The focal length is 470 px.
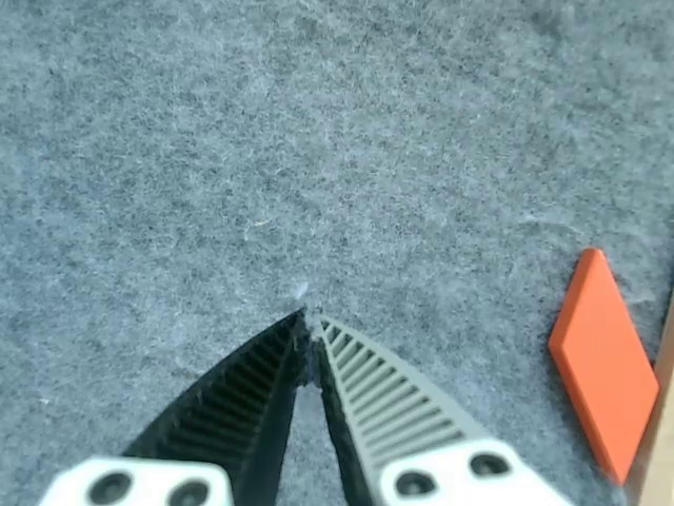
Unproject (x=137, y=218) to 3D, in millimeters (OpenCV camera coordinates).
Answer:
(-65, -11, 156)

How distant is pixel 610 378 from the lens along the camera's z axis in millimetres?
148

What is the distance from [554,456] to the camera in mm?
156

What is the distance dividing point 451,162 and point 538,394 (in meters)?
0.081

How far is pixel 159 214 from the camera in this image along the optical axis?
156mm

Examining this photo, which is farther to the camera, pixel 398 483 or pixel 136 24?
pixel 136 24

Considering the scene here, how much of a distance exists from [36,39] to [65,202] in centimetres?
5.5

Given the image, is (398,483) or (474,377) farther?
(474,377)

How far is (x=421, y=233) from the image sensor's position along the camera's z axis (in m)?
0.157

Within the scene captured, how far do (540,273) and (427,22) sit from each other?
0.091m

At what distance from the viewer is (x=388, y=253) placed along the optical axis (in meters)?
0.157

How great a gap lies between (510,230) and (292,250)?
0.072m

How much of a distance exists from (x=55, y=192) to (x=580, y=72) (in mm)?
178

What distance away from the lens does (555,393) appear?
0.157m

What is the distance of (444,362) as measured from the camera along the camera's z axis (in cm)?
15.6

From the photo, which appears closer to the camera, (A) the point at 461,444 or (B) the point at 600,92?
(A) the point at 461,444

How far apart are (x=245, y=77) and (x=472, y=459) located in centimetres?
13.2

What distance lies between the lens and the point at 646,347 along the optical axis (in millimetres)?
157

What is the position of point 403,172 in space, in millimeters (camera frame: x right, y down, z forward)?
(22, -27, 157)

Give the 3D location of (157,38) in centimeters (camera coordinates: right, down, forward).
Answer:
(-5.9, -7.1, 15.8)

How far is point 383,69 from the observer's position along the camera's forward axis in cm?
15.8
